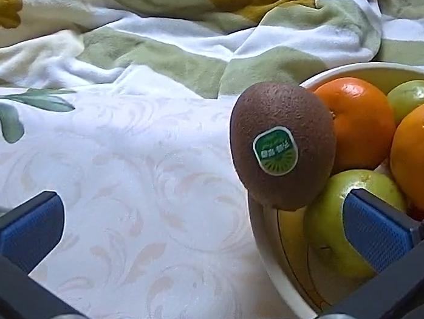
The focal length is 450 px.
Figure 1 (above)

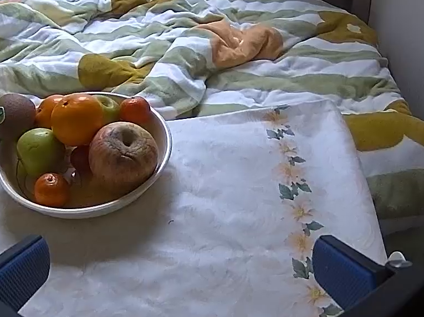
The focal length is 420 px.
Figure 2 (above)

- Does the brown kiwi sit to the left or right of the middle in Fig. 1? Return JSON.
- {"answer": "right"}
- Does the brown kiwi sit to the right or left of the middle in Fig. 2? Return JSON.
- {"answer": "left"}
